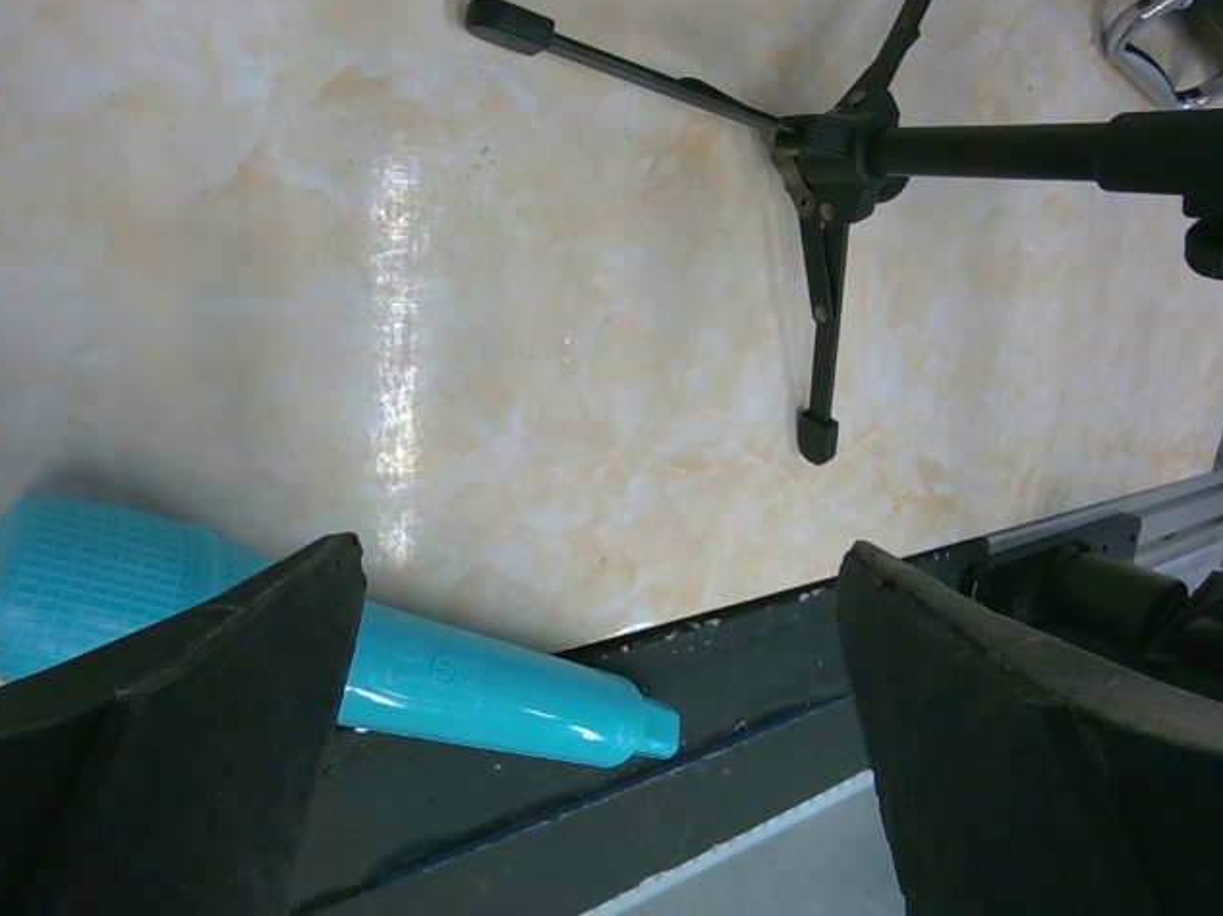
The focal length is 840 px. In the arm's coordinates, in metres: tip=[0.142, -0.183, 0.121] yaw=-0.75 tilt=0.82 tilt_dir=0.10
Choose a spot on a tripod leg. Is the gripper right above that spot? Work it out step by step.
Tripod leg: pixel (512, 26)
Going straight down, the gripper lands at: (362, 429)
Offset right in the picture ≈ 0.044 m
Offset up in the picture ≈ 0.107 m
Picture right, in the arm's axes = (cos(yaw), sin(yaw)) = (cos(-0.75), sin(-0.75)) = (0.732, -0.682)
Picture up, in the arm's axes = (-sin(yaw), cos(yaw)) = (0.682, 0.732)
Move = offset right × picture right + offset up × picture up = 0.044 × (0.732, -0.682) + 0.107 × (0.682, 0.732) = (0.105, 0.048) m
Goal = tip + move = (0.142, -0.183) + (0.105, 0.048) = (0.247, -0.135) m
Distance to move = √(0.105² + 0.048²) = 0.115 m
Lined up (within 0.02 m)? 0.115 ≥ 0.02, so no
